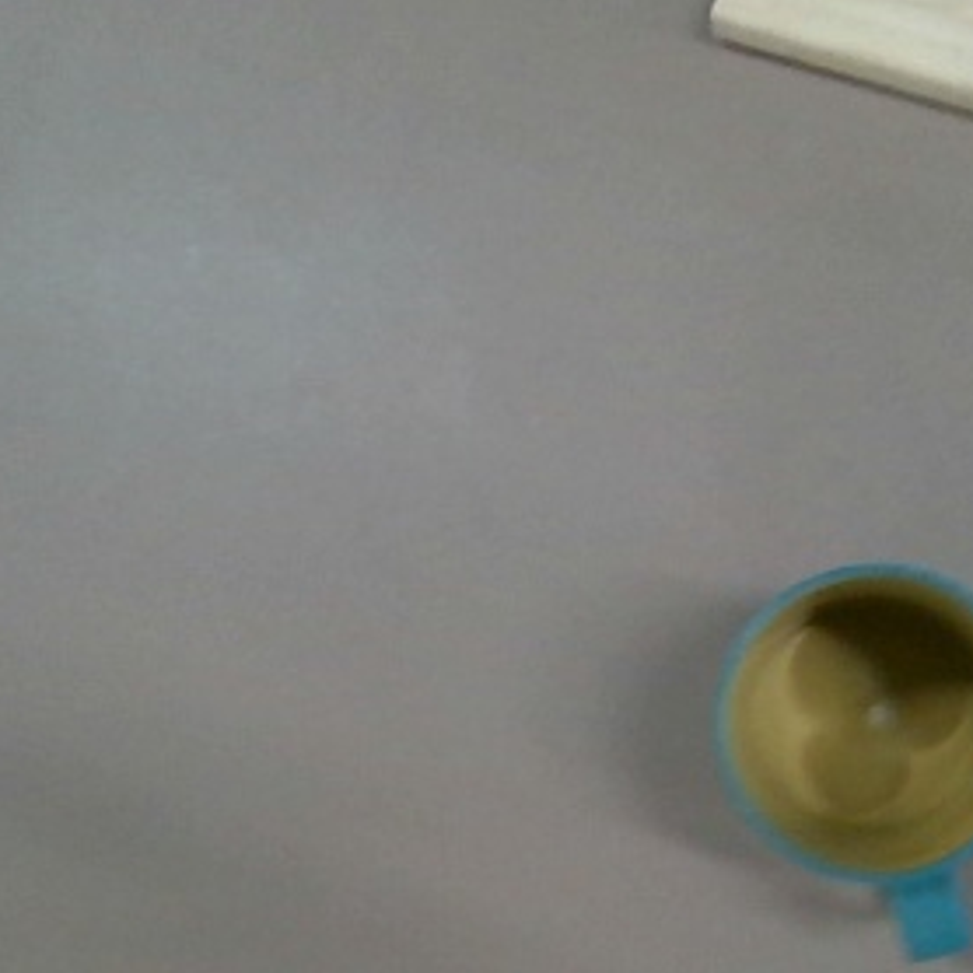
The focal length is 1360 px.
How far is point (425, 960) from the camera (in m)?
0.478
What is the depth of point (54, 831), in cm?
51.4
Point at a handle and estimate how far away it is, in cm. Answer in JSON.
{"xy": [929, 911], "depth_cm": 35.8}
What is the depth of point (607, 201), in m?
0.474
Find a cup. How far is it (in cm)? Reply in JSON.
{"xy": [876, 701], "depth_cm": 44.4}
